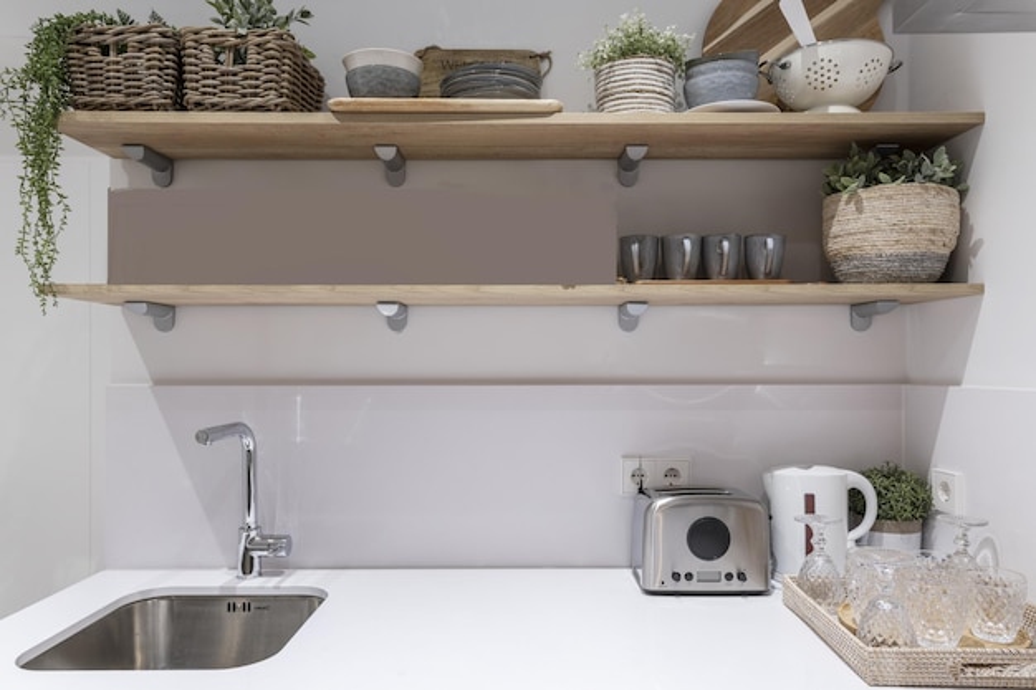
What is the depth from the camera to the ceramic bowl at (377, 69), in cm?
160.5
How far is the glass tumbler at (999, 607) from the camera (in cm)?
127.1
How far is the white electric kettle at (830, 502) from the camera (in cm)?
164.6
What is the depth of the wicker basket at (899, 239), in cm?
157.8
